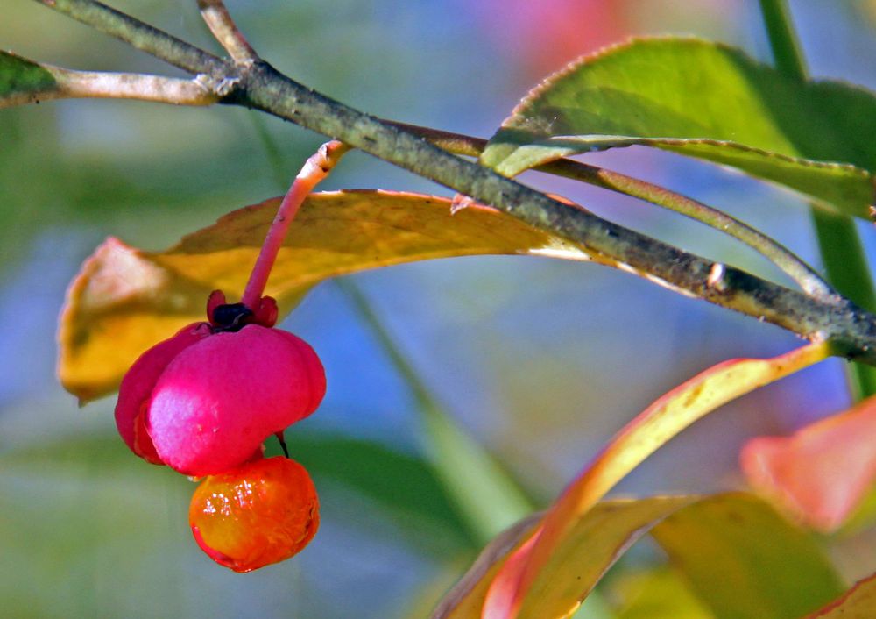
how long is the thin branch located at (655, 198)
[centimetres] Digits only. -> 2.6
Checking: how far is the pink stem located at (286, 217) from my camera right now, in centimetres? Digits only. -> 9.3
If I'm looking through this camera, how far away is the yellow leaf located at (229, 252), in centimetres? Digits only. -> 10.6
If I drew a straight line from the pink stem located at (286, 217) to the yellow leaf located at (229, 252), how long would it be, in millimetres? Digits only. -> 13
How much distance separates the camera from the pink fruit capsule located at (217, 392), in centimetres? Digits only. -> 9.0
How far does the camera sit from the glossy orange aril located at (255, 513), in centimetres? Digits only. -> 9.3
